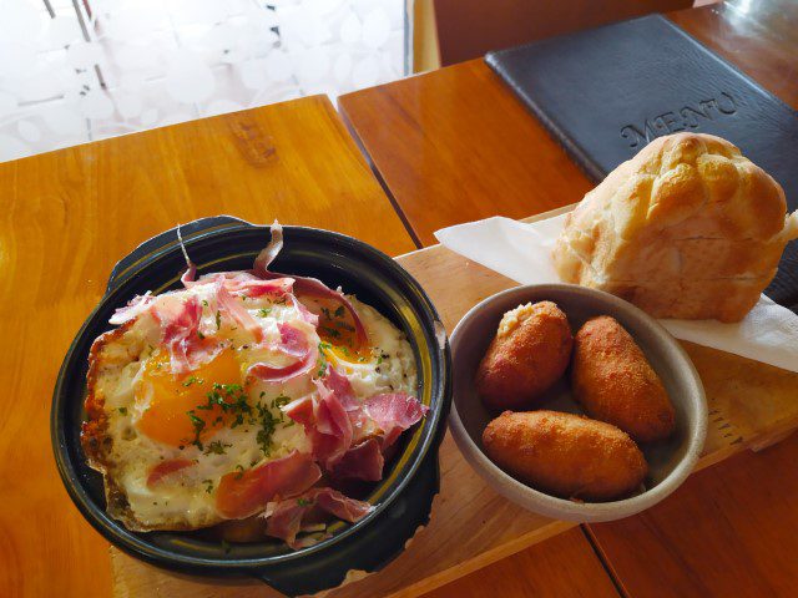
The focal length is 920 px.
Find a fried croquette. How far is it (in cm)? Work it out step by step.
Location: (566, 455)
Opposite edges: (483, 434), (645, 474)
Size in pixels = √((645 − 483)² + (474 − 434)²) = 167 px
True size ≈ 7.1 cm
Depth = focal length × true size ÷ size in pixels = 920 × 7.1 ÷ 167 = 39.1 cm
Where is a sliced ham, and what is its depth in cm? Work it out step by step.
Location: (304, 280)
Opposite edges: (263, 248), (367, 334)
Size in pixels = √((367 − 263)² + (334 − 248)²) = 135 px
True size ≈ 6.2 cm
Depth = focal length × true size ÷ size in pixels = 920 × 6.2 ÷ 135 = 42.3 cm
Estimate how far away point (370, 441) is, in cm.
36.8
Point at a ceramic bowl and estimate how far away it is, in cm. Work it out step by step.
Location: (399, 475)
Opposite edges: (130, 254), (407, 538)
Size in pixels = √((407 − 130)² + (538 − 254)²) = 397 px
True size ≈ 16.0 cm
Depth = focal length × true size ÷ size in pixels = 920 × 16.0 ÷ 397 = 37.1 cm
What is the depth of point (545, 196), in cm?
57.2
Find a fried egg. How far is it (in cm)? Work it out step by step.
Location: (217, 398)
Opposite edges: (90, 457), (384, 318)
Size in pixels = √((384 − 90)² + (457 − 318)²) = 325 px
True size ≈ 13.2 cm
Depth = focal length × true size ÷ size in pixels = 920 × 13.2 ÷ 325 = 37.4 cm
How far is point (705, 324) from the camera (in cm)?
46.4
